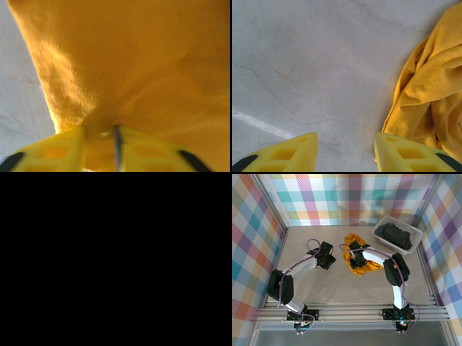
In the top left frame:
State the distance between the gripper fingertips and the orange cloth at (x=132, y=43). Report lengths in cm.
The fingertips are 5.5 cm from the orange cloth at (x=132, y=43).

